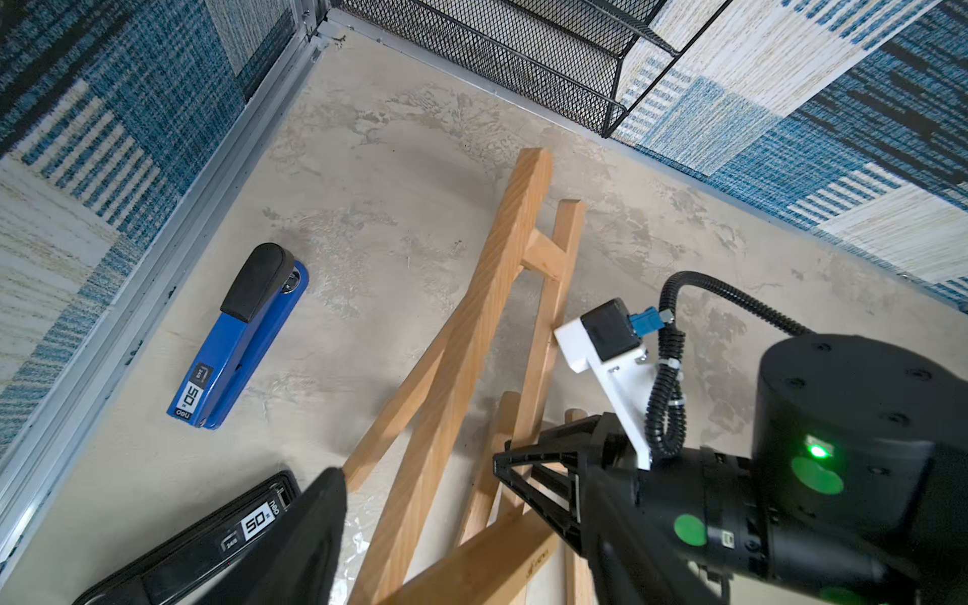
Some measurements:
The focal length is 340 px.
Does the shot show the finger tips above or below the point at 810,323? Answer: In the shot, the finger tips are below the point at 810,323.
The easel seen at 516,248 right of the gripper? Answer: Yes
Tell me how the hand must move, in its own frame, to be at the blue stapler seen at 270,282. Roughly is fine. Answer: It's 16 centimetres to the left, 3 centimetres down and 19 centimetres forward.
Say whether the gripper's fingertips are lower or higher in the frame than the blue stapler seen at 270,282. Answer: The gripper's fingertips are lower in the frame.
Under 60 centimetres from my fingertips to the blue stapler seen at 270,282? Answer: Yes
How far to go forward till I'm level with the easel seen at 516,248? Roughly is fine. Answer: 11 centimetres along the approach axis.
